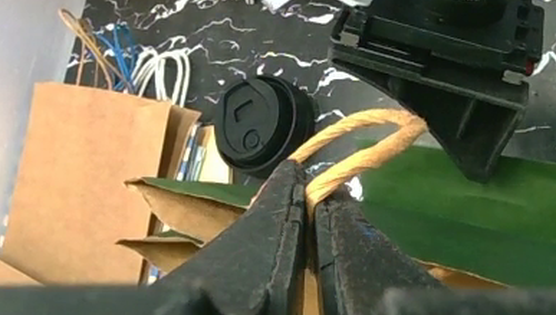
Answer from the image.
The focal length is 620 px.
I want to know how far pixel 482,107 is from pixel 473,16. Report lengths in centimeters. Answer in a sentence. -> They're about 5.3 centimeters apart.
How far away from the viewer does pixel 286,32 sit in centimeters? Answer in a sentence. -> The camera is 57.7 centimeters from pixel 286,32.
Work out how far pixel 504,42 is from the camera's viewpoint. Report lengths in centimeters. Answer in a sentence. -> It's about 27.9 centimeters away.
What's the depth to pixel 482,107 in centimeters? Answer in a sentence. -> Pixel 482,107 sits about 31.2 centimeters away.
